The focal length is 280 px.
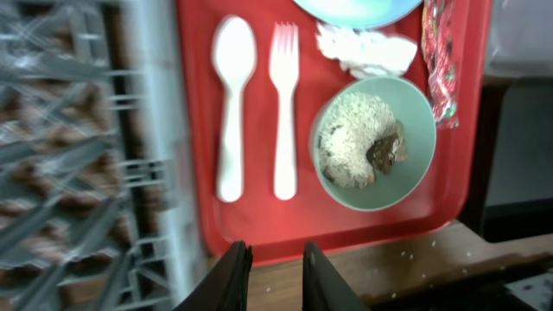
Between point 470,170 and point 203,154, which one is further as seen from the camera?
point 470,170

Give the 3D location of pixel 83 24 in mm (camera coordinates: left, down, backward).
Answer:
(140, -95, -200)

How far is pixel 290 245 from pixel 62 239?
0.664 feet

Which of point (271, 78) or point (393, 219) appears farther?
point (393, 219)

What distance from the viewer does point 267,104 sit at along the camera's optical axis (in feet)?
0.843

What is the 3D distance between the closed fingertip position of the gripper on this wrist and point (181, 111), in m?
0.148

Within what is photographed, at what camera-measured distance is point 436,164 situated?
1.041 feet

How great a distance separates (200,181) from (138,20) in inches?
5.68

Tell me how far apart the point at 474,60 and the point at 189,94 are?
0.944 feet

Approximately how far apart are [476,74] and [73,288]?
0.439 meters

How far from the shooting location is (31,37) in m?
0.187

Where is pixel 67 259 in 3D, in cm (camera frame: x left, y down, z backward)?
(17.5, 8.6, -23.2)

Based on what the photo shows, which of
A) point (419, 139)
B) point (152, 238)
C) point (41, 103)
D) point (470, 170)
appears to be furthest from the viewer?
point (470, 170)

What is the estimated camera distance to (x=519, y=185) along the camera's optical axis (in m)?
0.357

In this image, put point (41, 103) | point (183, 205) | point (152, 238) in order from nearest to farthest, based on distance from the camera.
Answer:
1. point (183, 205)
2. point (41, 103)
3. point (152, 238)

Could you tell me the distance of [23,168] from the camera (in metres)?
0.215

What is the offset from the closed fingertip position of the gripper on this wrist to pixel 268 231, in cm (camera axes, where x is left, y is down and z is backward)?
(0.8, 4.3, -19.0)

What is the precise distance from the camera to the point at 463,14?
282 mm

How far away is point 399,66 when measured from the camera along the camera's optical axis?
0.246 metres

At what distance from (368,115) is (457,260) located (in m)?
0.244

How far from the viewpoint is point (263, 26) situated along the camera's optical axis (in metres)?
0.241

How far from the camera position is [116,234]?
0.244 m

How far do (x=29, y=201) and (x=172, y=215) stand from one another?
149 mm

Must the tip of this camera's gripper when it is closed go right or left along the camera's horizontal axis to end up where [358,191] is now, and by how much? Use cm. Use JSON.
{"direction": "right", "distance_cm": 8.1}

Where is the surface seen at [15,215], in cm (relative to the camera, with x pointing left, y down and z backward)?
(21.2, 4.8, -22.5)

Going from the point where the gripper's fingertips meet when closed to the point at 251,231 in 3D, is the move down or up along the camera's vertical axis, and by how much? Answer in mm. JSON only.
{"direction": "down", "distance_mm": 42}

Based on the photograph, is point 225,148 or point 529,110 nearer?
point 225,148
